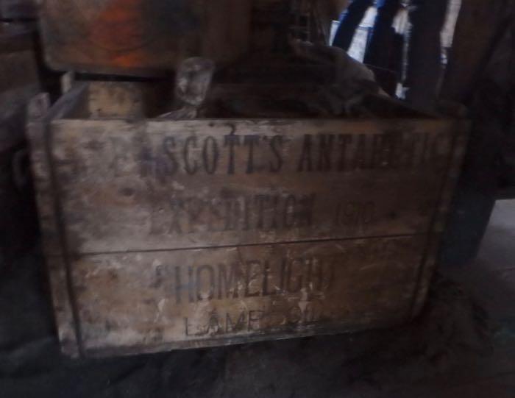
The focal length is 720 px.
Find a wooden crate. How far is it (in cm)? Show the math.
Position in the image: (235, 221)
Edges: (43, 226), (444, 218)
Size in the image = sqrt((444 - 43)^2 + (226 - 218)^2) = 401 px
Actual size: about 53.5 cm
Depth = focal length * actual size / size in the image = 720 * 53.5 / 401 = 96.1 cm
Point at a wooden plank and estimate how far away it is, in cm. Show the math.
Position in the image: (246, 182)
Edges: (60, 187), (443, 176)
Size in the image = sqrt((443 - 60)^2 + (187 - 176)^2) = 383 px
Actual size: about 49.6 cm
Depth = focal length * actual size / size in the image = 720 * 49.6 / 383 = 93.2 cm
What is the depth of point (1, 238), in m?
1.102
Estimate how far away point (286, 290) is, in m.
1.026
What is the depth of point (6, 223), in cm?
111.4
